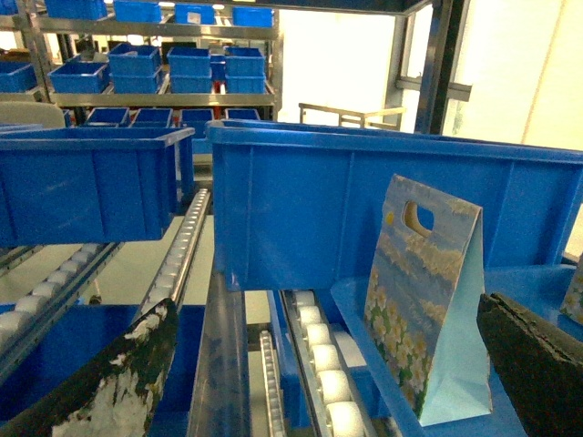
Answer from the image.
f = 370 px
### Estimate the real-world distance between the spot at x=221, y=153 and the spot at x=521, y=217.
[A] 37.1 centimetres [B] 65.4 centimetres
[A] 37.1 centimetres

### Can you see whether the spot at x=97, y=247 or the spot at x=328, y=283 is farther from the camera?
[A] the spot at x=97, y=247 [B] the spot at x=328, y=283
[A] the spot at x=97, y=247

### I need to know: is the spot at x=521, y=217 nearer the camera than the spot at x=221, y=153 is?
[A] Yes [B] No
[B] No

### How far back from the lens is the spot at x=362, y=202?
[A] 85.8 centimetres [B] 39.4 centimetres [C] 187.0 centimetres
[B] 39.4 centimetres

